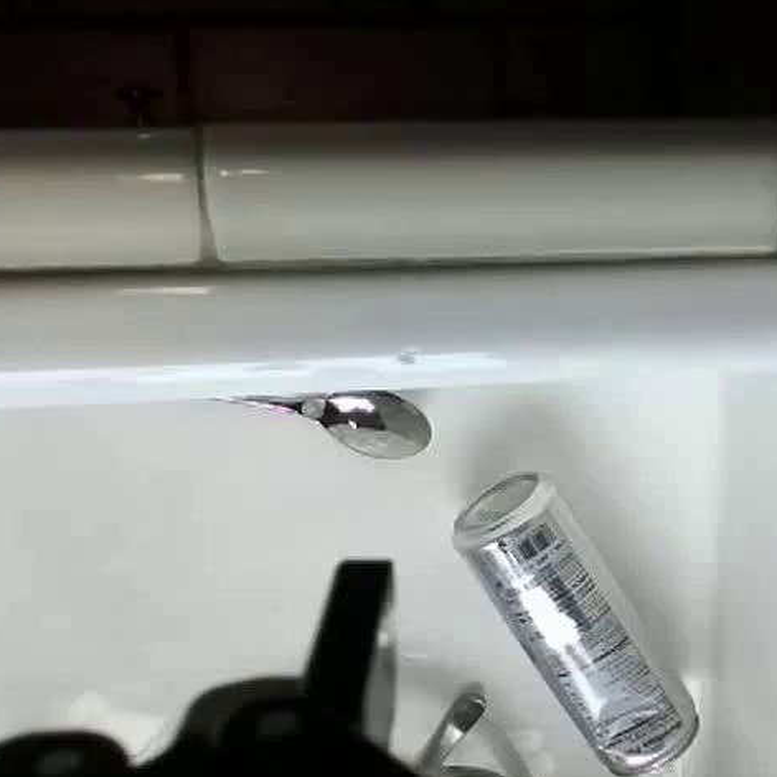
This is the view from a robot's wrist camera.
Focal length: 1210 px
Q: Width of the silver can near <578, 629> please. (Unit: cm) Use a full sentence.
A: The real-world width of the silver can near <578, 629> is close to 5.1 centimetres.
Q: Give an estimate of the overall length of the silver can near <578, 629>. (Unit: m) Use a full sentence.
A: The overall length of the silver can near <578, 629> works out to 0.157 metres.
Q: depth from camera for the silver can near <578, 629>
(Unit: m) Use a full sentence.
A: In camera coordinates, the silver can near <578, 629> has a depth of 0.529 metres.
